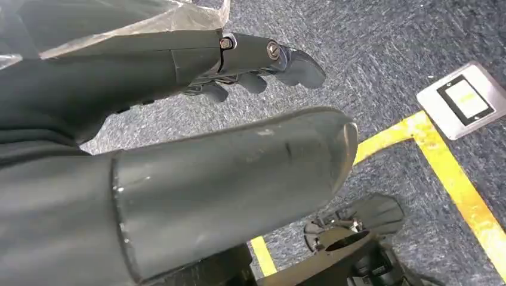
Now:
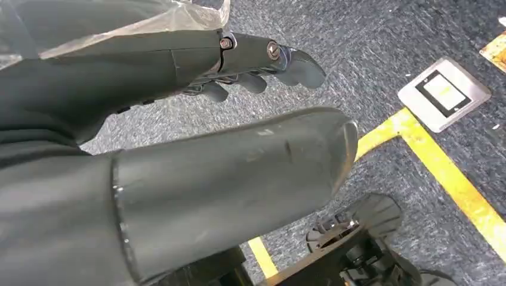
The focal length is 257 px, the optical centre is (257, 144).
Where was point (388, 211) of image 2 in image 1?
[390, 213]
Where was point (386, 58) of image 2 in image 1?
[410, 56]
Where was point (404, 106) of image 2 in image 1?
[421, 109]
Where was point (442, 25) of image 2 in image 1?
[475, 27]
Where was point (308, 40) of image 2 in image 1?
[329, 28]
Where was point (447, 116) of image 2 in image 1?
[465, 124]
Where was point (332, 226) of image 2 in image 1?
[332, 221]
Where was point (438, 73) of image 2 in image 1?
[463, 78]
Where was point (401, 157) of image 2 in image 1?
[411, 161]
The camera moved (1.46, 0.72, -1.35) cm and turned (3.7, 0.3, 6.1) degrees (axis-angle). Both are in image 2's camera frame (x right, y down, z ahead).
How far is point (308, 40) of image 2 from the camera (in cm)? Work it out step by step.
In image 1: (329, 28)
Lens distortion: small
With the camera's turn undone = (329, 28) rotated by (-3.7, -0.3, -6.1) degrees = (314, 41)
Shift in x = 314 - 308 = 6 px, too small to triangulate
Depth by eye: about 63.4 cm
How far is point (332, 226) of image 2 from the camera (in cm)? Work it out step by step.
In image 1: (332, 221)
Lens distortion: small
With the camera's turn undone = (332, 221) rotated by (-3.7, -0.3, -6.1) degrees = (341, 231)
Shift in x = 341 - 332 = 9 px, too small to triangulate
Depth by eye: about 57.4 cm
